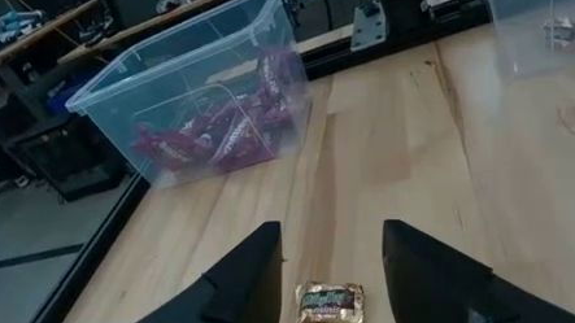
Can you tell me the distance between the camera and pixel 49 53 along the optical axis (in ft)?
11.155

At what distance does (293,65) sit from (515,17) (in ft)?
0.767

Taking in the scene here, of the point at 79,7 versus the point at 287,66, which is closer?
the point at 287,66

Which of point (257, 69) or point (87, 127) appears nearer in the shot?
point (257, 69)

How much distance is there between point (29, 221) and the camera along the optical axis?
2923 millimetres

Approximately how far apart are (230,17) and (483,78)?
1.039 feet

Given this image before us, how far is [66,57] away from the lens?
9.977 feet

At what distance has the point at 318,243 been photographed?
0.342m

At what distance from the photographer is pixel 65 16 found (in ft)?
10.842

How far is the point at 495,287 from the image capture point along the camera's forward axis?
0.068 metres

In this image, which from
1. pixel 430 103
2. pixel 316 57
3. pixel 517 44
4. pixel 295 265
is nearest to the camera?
pixel 295 265

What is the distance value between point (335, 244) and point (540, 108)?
213 mm

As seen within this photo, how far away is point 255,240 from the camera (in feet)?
0.304

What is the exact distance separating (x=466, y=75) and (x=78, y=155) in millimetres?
2736

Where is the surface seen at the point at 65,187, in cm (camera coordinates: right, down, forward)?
(-151.7, 17.8, 286.1)

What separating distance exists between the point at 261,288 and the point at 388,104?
16.58 inches

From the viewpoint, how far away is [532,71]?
1.325 feet

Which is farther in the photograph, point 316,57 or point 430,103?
point 316,57

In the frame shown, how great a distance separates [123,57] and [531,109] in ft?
1.613

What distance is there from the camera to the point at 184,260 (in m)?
0.401

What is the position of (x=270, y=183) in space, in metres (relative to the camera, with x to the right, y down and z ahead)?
(-0.018, 0.023, 0.445)

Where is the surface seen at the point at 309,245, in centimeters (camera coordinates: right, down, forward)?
(1.8, 6.9, 34.4)

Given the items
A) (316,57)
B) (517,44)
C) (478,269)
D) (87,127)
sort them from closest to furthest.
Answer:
1. (478,269)
2. (517,44)
3. (316,57)
4. (87,127)
